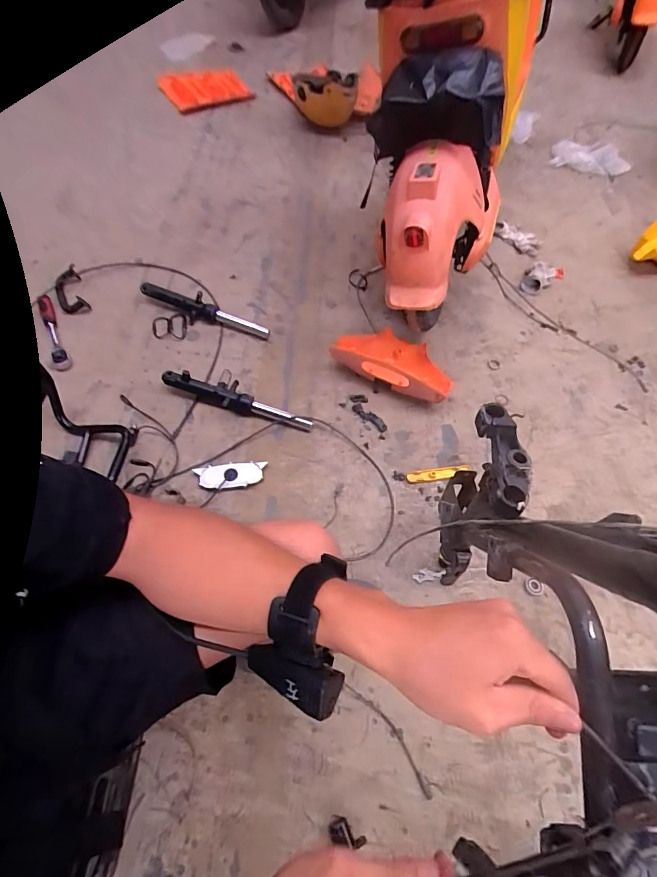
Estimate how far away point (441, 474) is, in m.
0.96
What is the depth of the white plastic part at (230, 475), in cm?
90.1
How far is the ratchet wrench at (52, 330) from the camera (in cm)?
103.1
